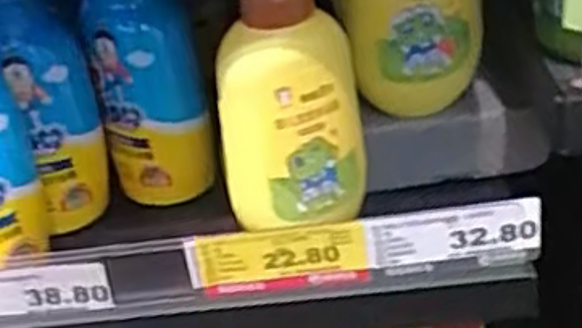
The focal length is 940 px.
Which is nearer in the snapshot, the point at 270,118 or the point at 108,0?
the point at 270,118

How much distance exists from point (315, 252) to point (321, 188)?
1.38 inches

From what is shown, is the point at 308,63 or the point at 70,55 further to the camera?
the point at 70,55

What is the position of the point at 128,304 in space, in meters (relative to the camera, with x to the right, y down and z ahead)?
(-0.089, 0.077, 0.512)

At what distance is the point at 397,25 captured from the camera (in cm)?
50.9

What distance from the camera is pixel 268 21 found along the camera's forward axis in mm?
468

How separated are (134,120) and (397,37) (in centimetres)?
16.1

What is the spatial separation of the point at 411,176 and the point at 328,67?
4.67 inches

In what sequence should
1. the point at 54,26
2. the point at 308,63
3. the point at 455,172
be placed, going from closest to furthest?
the point at 308,63 < the point at 54,26 < the point at 455,172

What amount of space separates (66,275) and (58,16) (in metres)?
0.15

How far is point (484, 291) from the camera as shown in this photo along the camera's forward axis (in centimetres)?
50.5

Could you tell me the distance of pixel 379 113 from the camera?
1.786 feet

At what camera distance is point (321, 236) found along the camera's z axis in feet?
1.63

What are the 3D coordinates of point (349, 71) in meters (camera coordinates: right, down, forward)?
(0.031, -0.048, 0.501)

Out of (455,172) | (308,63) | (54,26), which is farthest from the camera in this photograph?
(455,172)

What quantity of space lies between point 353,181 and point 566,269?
20.0 centimetres

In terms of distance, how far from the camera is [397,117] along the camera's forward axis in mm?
547

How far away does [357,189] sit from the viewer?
52.5 centimetres

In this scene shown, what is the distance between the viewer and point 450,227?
49.7 centimetres

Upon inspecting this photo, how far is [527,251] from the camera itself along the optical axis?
50.8cm

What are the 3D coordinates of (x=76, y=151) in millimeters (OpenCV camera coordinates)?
(-125, -7, 551)

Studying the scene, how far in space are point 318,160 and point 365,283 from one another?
0.239 ft

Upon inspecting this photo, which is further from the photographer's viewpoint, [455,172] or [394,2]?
[455,172]
